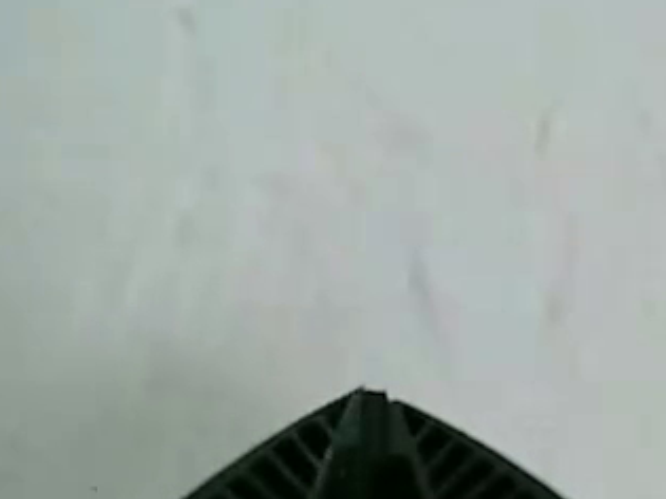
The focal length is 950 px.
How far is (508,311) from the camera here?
19.9 cm

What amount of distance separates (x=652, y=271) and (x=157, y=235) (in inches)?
4.32

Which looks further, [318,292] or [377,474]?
[318,292]

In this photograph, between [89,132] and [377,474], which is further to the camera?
[89,132]

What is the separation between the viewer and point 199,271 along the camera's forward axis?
0.703ft

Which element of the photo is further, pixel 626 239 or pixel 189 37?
pixel 189 37

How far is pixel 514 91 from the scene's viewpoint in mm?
225

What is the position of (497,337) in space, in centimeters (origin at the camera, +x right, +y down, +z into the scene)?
(3.4, 1.8, 19.7)

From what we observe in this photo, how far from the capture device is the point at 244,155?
0.745 ft

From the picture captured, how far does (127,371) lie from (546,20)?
0.13 meters

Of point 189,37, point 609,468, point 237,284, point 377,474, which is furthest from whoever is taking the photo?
point 189,37

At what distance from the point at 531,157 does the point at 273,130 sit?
6.1 cm

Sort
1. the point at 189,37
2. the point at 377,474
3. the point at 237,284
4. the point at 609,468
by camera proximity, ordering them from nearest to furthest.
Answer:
the point at 377,474 < the point at 609,468 < the point at 237,284 < the point at 189,37

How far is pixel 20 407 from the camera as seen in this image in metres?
0.20

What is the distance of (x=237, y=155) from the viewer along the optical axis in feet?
0.75

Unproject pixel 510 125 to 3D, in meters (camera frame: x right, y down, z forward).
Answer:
(0.041, -0.029, 0.221)

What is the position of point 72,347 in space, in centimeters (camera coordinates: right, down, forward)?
(-5.5, 2.1, 21.0)

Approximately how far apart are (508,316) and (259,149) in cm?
7.2

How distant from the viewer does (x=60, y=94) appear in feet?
0.80

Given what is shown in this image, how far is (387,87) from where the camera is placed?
230 millimetres

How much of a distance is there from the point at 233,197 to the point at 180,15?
0.186ft

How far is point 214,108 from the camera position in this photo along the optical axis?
234 millimetres

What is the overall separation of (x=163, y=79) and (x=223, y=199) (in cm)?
3.9
